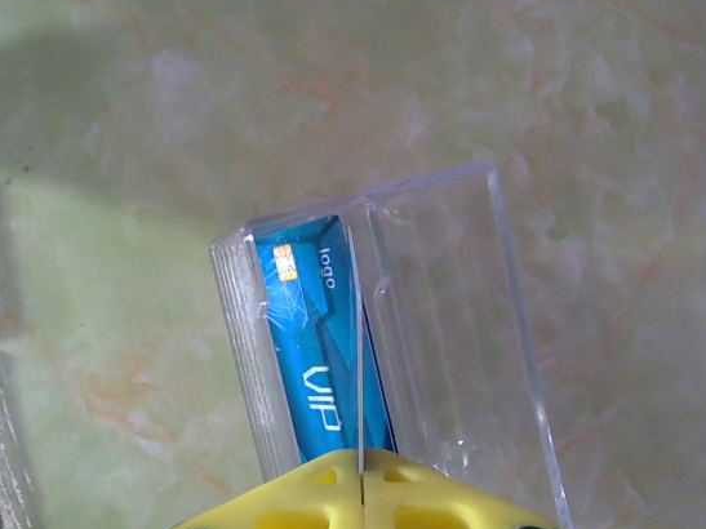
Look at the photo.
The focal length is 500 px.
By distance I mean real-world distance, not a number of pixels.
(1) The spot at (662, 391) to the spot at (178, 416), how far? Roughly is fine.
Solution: About 19cm
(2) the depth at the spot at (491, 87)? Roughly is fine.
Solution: About 19cm
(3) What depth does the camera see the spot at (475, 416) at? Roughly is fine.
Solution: About 19cm
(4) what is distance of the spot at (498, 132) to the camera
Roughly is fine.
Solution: About 19cm
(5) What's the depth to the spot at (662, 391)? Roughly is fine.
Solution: About 20cm
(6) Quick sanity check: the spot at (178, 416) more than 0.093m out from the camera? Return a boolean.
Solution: True
